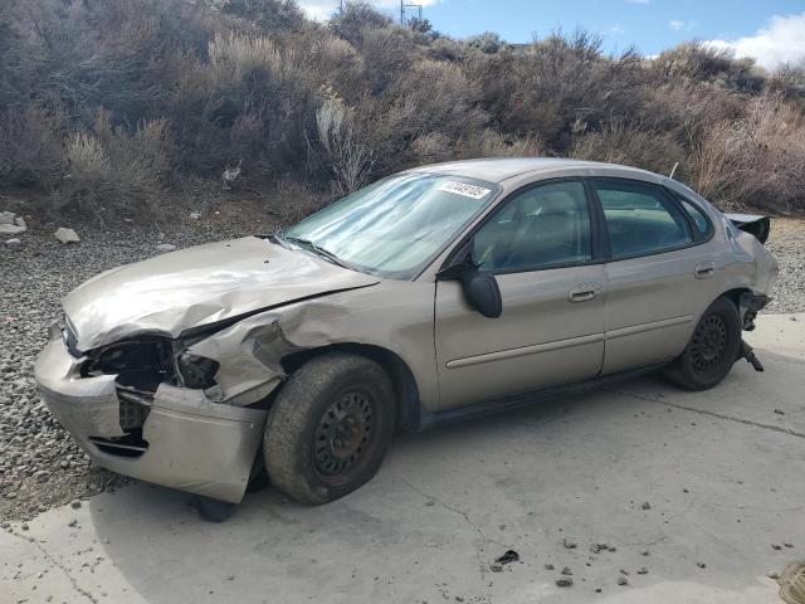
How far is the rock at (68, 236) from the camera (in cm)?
827.3
